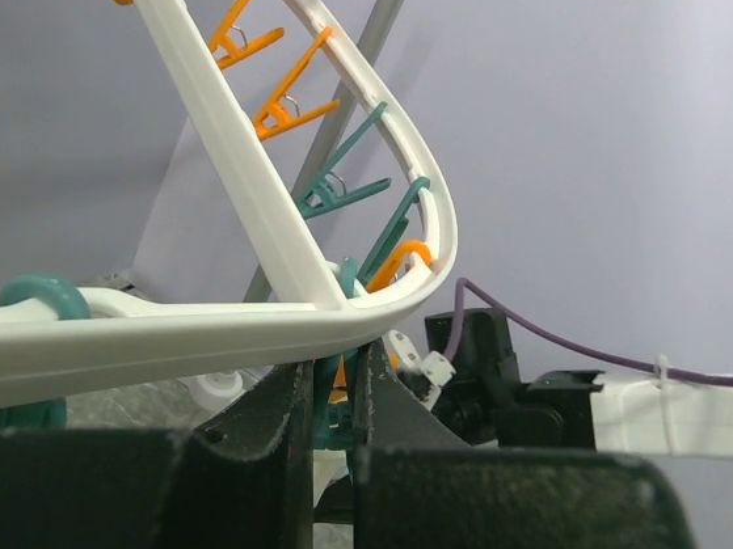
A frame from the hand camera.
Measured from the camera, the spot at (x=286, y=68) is 61.7 centimetres away.
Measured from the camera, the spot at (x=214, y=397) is 58.4 centimetres away.
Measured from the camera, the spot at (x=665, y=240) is 55.1 centimetres away.
